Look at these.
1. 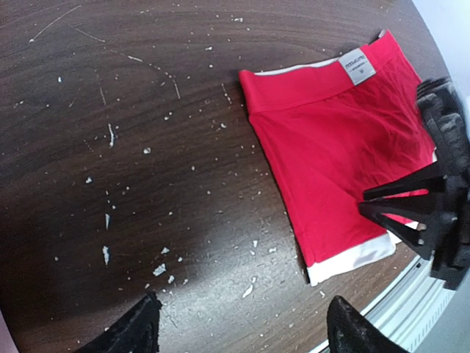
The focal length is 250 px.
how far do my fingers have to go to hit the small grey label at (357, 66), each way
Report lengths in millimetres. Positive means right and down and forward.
[+125, -106, +208]
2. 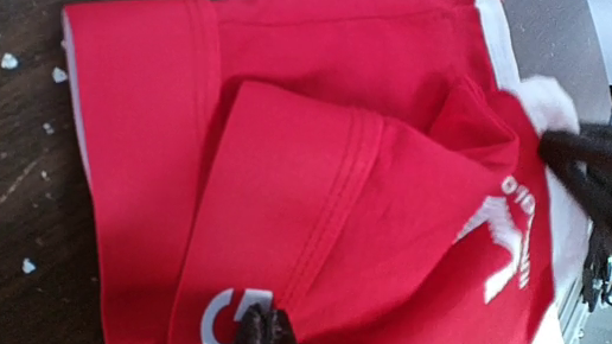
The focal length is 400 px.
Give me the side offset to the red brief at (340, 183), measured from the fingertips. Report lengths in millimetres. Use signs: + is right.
+18
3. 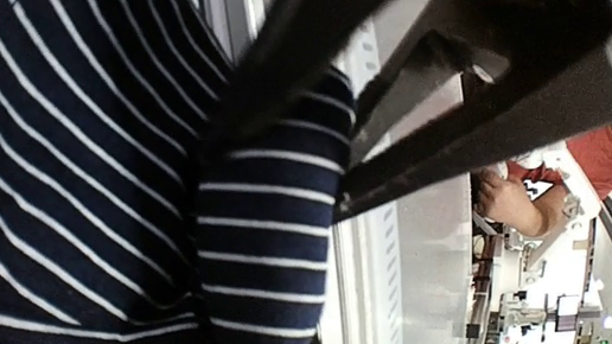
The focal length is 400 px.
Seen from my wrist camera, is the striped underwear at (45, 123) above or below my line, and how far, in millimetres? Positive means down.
-56
